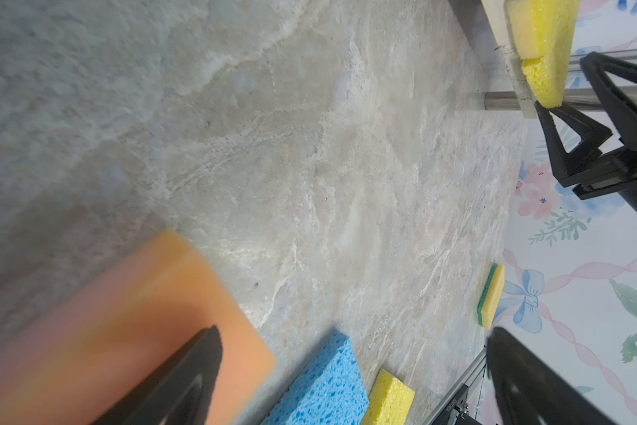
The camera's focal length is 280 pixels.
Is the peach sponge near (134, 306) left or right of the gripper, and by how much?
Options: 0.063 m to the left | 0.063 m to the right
0.063 m to the left

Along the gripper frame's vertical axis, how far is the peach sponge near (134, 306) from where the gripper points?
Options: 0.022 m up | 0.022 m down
0.022 m up

